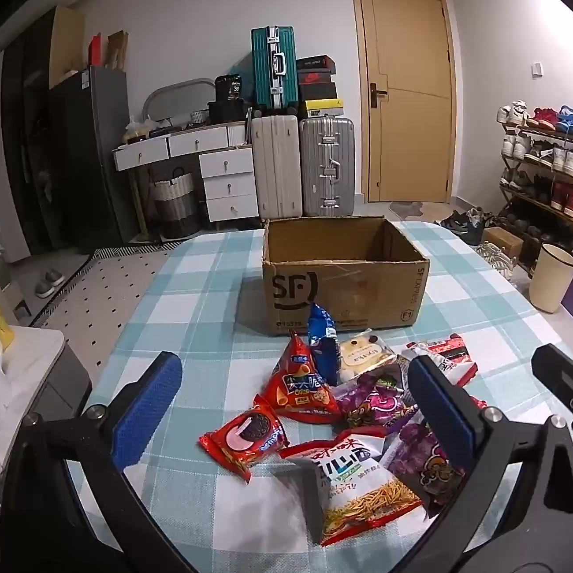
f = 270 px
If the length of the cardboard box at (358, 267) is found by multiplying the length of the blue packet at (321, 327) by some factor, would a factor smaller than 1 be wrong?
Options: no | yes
yes
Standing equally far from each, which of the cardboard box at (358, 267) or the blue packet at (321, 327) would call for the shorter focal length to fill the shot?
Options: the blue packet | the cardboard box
the cardboard box
